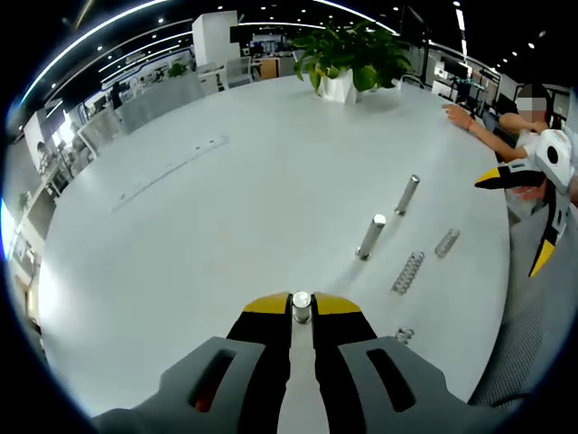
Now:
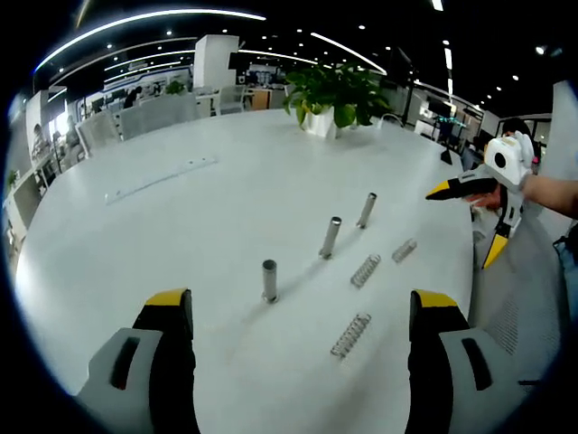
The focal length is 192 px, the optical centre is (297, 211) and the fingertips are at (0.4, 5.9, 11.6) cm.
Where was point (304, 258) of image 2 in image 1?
[339, 257]
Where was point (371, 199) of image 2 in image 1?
[413, 183]
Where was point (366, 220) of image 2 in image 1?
[405, 205]
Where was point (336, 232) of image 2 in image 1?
[378, 234]
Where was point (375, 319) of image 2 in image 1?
[417, 333]
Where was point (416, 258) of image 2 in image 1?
[458, 249]
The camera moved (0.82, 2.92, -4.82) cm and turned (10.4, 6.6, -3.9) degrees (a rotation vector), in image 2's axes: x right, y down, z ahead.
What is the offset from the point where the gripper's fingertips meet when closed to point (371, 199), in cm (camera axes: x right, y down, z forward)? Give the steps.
Match in image 1: (413, 183)
Lens distortion: large, but it mostly cancels out here
Without the rotation = (413, 183) rotated by (-10.4, -6.6, 3.9) degrees = (384, 225)
Parallax in y = 225 - 199 = 26 px
Pixels from centre = 225 - 211 = 14 px
Depth = (focal length * move down - pixels from centre * move ahead) / parallax = (192 * 2.92 - 14 * (-4.82)) / 26 = (560.64 - (-67.48)) / 26 = 628.12 / 26 = 24.2 cm
Right of the camera: about 9.9 cm
Down from the camera: about -1.6 cm
From the fingertips = (right, down, depth) - fingertips = (9.9, -1.6, 24.2) - (0.4, 5.9, 11.6) = (9.5, -7.5, 12.6) cm
Between the fingers? no
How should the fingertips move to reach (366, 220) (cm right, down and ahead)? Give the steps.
Match in image 1: (405, 205)
Lens distortion: large, but it mostly cancels out here
Without the rotation = (405, 205) rotated by (-10.4, -6.6, 3.9) degrees = (378, 246)
Parallax in y = 246 - 220 = 26 px
Pixels from centre = 246 - 211 = 35 px
Depth = (focal length * move down - pixels from centre * move ahead) / parallax = (192 * 2.92 - 35 * (-4.82)) / 26 = (560.64 - (-168.7)) / 26 = 729.34 / 26 = 28.1 cm
Right of the camera: about 10.6 cm
Down from the camera: about 1.4 cm
From the fingertips = (right, down, depth) - fingertips = (10.6, 1.4, 28.1) - (0.4, 5.9, 11.6) = (10.2, -4.5, 16.5) cm
Between the fingers? no
